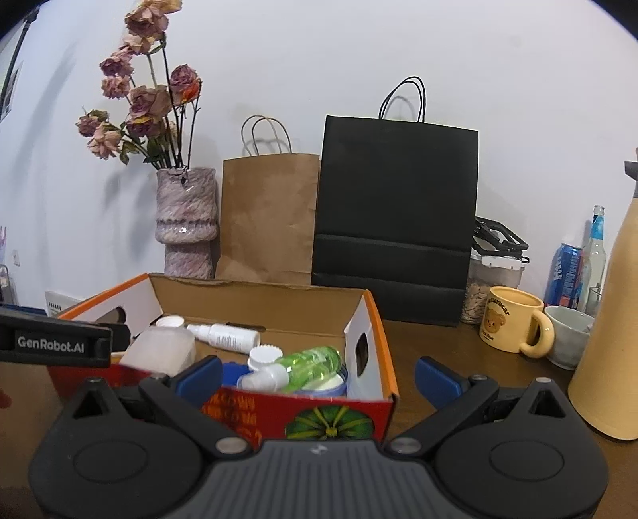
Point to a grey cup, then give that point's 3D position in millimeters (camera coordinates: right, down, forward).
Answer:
(568,335), at (342, 66, 299)

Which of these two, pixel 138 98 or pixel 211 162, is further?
pixel 211 162

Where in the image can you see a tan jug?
(610,331)

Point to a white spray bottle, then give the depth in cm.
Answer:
[225, 336], 33.6 cm

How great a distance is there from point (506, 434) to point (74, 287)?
3.981 feet

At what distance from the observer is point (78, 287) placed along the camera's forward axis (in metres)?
0.80

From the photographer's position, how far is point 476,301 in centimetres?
46.0

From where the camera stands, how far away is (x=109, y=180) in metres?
0.66

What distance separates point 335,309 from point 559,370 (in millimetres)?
350

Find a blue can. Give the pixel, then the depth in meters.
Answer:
(566, 276), 0.455 meters

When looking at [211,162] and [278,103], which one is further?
[211,162]

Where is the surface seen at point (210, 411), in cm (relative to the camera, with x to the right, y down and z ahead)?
(-7.6, 8.5, 18.2)

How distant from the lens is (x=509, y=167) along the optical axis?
47.5cm

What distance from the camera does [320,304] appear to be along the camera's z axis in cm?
39.6

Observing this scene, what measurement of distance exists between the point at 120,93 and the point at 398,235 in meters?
0.64

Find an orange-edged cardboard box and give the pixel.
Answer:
[377,325]

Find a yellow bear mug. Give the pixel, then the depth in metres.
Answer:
(514, 325), 0.363 metres

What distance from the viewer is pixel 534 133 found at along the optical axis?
1.435ft

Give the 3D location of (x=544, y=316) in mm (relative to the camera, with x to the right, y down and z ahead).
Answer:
(315, 40, 330)

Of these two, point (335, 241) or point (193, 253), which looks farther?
point (193, 253)

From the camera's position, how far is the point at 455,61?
429 millimetres

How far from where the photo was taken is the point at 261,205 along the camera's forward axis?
1.737 feet

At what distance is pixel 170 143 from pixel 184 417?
594 millimetres
